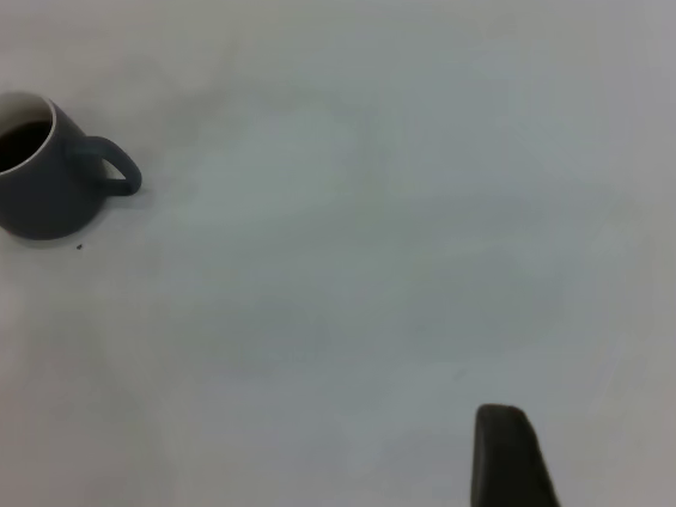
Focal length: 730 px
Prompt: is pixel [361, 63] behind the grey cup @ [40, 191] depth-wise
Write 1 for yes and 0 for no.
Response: 1

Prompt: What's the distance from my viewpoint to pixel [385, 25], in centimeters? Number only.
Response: 66

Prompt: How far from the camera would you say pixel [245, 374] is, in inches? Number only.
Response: 20

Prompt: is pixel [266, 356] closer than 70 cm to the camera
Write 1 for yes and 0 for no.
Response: 1

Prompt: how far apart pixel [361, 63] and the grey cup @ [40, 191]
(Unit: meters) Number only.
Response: 0.29

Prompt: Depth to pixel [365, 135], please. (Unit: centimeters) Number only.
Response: 60

